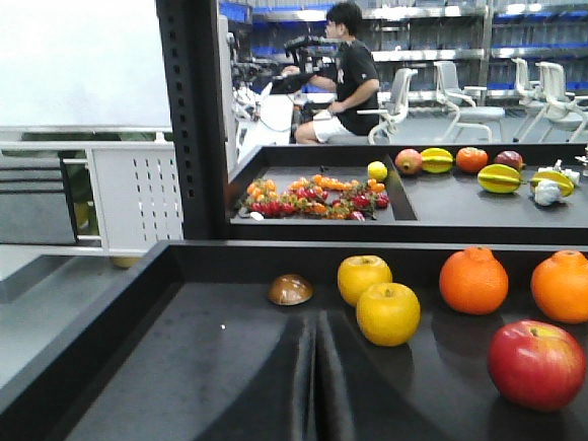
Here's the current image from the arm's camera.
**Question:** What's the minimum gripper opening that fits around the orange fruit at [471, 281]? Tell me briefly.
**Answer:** About 3.8 inches.

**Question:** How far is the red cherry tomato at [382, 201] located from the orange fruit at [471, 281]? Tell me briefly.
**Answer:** About 22.7 inches, straight-line.

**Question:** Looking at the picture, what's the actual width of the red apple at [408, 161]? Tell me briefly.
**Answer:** Something like 3.1 inches.

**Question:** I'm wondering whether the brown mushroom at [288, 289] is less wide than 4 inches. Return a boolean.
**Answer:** True

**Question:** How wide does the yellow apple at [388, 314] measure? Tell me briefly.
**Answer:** Looks like 3.2 inches.

